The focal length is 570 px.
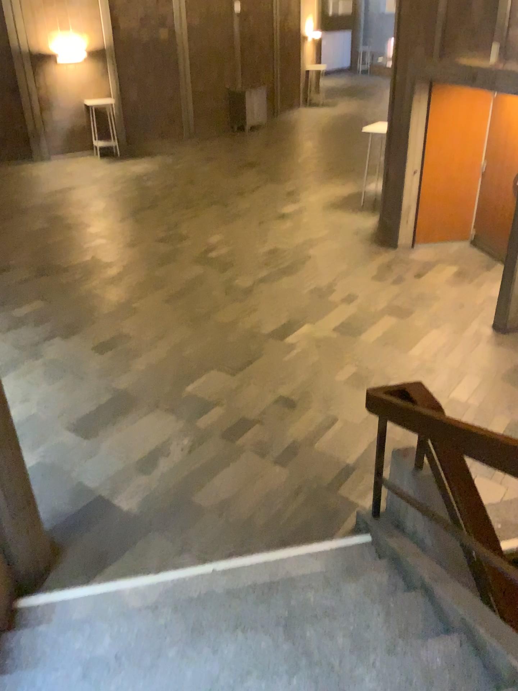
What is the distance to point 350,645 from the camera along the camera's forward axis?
231 centimetres

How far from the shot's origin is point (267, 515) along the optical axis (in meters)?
3.62

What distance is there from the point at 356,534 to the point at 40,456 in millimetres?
2309

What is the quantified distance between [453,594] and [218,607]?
3.52ft

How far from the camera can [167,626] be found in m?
2.60

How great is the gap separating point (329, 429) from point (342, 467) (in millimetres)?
430

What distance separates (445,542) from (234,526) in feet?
4.11

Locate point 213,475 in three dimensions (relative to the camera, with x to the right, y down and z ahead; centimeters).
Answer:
(-31, 95, 396)

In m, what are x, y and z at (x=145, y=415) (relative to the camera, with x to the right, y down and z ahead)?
(-0.90, 0.62, 4.59)

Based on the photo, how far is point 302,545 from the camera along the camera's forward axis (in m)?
3.38

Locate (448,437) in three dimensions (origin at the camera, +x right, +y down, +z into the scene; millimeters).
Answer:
(741, 387, 2238)

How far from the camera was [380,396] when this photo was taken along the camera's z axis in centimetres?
308

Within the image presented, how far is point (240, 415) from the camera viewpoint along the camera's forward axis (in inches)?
180

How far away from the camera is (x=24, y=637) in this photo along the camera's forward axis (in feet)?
8.84

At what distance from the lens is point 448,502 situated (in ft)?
9.91

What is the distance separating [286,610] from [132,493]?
60.6 inches

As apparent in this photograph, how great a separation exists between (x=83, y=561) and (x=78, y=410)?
1.61 meters

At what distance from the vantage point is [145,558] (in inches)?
130
